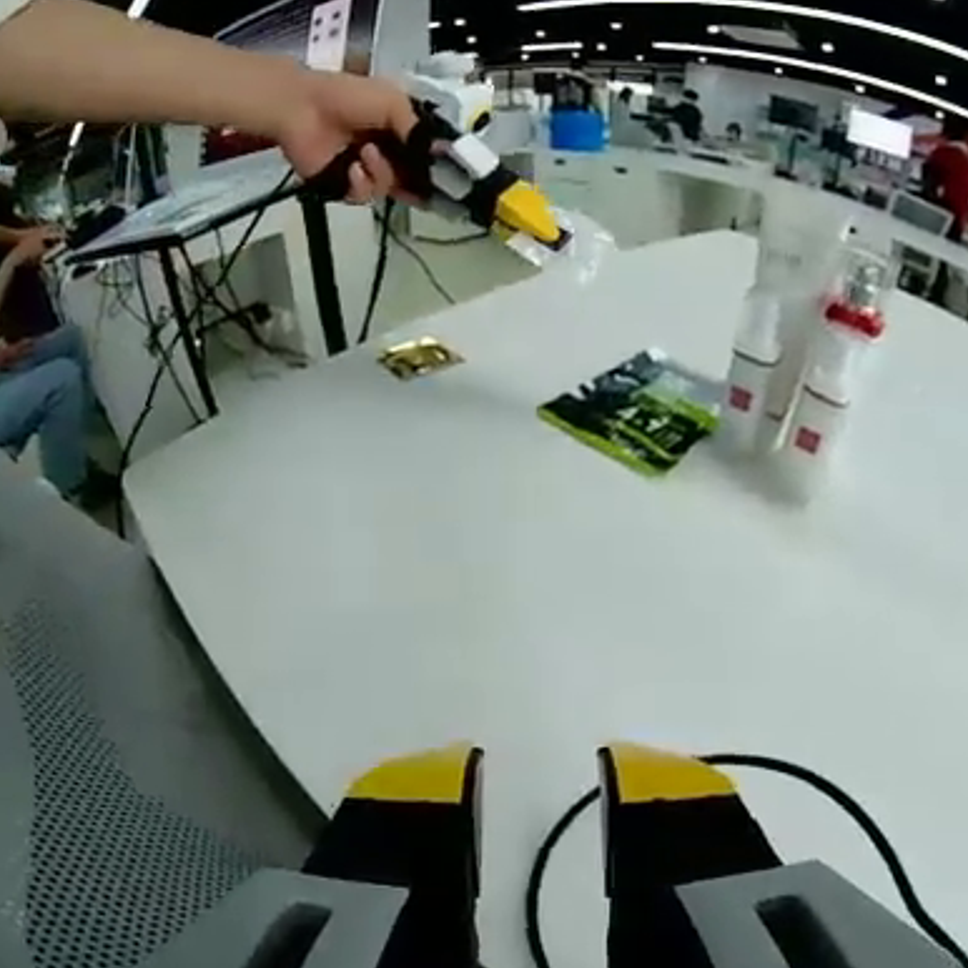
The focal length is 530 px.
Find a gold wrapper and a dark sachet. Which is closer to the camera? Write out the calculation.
Gold wrapper: pixel (417, 357), depth: about 45.4 cm
Dark sachet: pixel (630, 410), depth: about 38.6 cm
Compare the depths: 38.6 < 45.4
Closer: dark sachet
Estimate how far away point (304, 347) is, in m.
1.808
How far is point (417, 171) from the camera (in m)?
0.303
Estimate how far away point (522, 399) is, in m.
0.398
